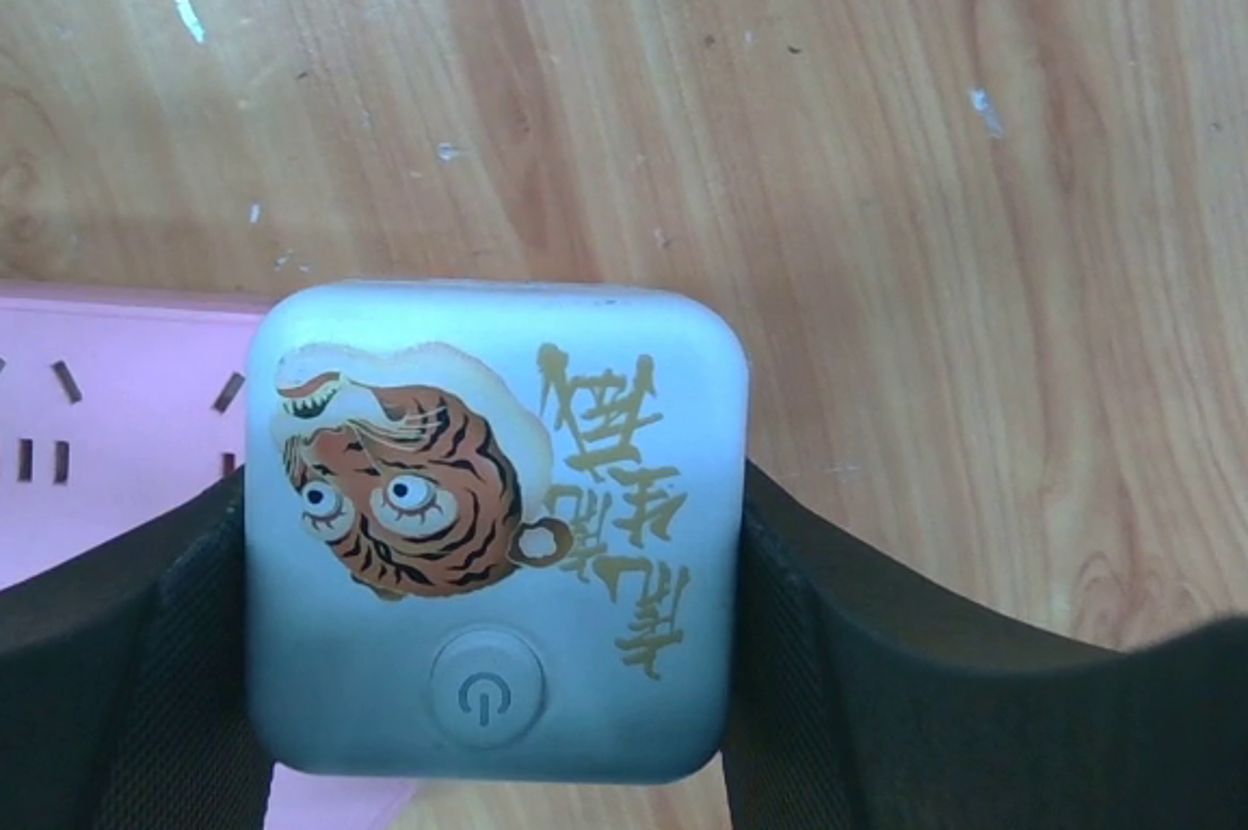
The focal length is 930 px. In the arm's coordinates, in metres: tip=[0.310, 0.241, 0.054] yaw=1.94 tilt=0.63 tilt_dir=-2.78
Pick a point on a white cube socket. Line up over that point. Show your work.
White cube socket: at (496, 426)
Where the gripper would land: (506, 452)
Gap right in the picture ≈ 0.001 m
Gap up in the picture ≈ 0.019 m
Picture right, in the arm's axes = (cos(yaw), sin(yaw)) = (cos(1.94), sin(1.94)) = (-0.361, 0.933)
Picture up, in the arm's axes = (-sin(yaw), cos(yaw)) = (-0.933, -0.361)
Move = gap right × picture right + gap up × picture up = 0.001 × (-0.361, 0.933) + 0.019 × (-0.933, -0.361) = (-0.018, -0.006) m
Target = tip + move = (0.310, 0.241) + (-0.018, -0.006) = (0.292, 0.235) m
Length of the move = √((-0.018)² + (-0.006)²) = 0.019 m
Already lined up (within 0.02 m)? 0.019 < 0.02, so yes
